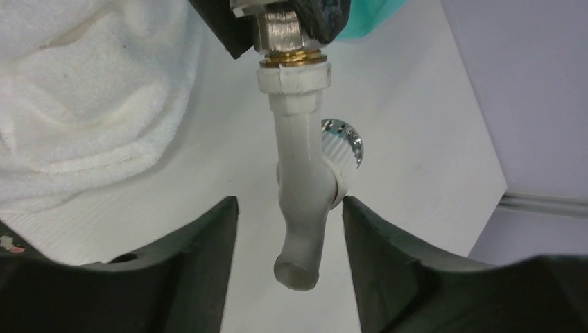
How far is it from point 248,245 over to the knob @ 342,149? Roughly 274 mm
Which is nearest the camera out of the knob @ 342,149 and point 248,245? The knob @ 342,149
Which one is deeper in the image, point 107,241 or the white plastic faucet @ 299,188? Point 107,241
